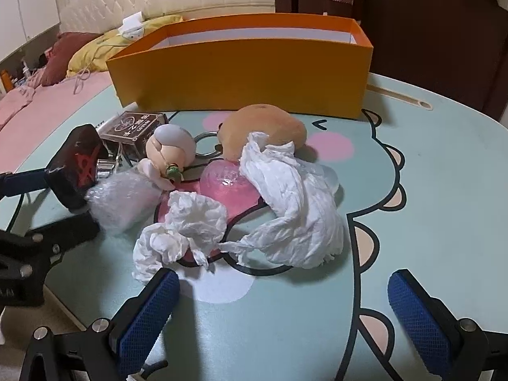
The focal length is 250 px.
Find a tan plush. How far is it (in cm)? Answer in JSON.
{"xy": [284, 129], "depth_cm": 14.0}
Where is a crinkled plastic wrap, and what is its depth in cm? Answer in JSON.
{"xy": [126, 196], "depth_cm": 11.5}
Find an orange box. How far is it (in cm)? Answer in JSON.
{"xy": [298, 63], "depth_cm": 16.1}
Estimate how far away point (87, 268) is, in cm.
11.1
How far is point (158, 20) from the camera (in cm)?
67.5
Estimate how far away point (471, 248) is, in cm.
11.8
